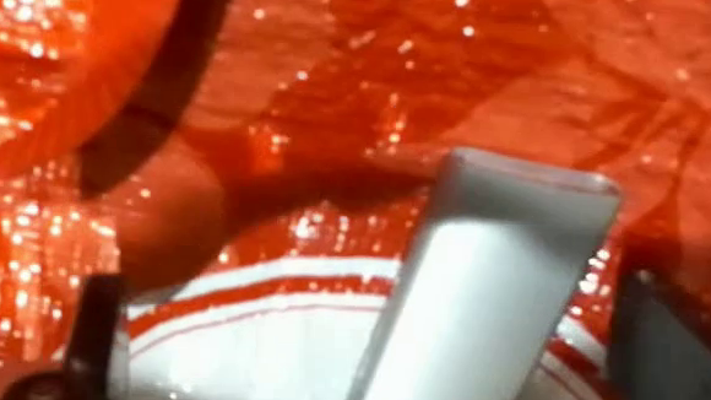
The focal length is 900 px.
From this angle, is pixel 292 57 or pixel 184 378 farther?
pixel 184 378

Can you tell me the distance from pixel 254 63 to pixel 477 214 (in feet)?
0.15

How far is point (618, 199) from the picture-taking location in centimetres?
15.9

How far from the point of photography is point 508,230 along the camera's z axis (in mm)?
158

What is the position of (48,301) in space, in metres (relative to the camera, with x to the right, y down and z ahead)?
(-0.058, 0.019, 0.162)

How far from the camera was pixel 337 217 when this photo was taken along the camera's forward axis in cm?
16.0

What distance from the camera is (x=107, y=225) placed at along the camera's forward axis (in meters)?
0.16

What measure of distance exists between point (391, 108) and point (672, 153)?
47 mm

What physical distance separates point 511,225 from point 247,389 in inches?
2.35

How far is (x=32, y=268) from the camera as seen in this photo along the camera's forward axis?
159 mm

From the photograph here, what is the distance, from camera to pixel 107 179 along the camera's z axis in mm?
153

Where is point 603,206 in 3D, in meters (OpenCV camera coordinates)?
(0.040, 0.001, 0.158)

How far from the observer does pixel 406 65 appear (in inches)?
5.86

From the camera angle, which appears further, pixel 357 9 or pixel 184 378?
pixel 184 378

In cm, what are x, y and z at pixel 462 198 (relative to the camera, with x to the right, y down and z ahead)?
(1.7, 0.0, 15.6)

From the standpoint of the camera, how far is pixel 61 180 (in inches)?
6.00

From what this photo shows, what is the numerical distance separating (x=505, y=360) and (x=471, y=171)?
0.04 meters

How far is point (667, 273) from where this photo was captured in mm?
170

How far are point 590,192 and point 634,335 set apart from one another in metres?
0.03

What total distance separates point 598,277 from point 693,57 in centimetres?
4.1
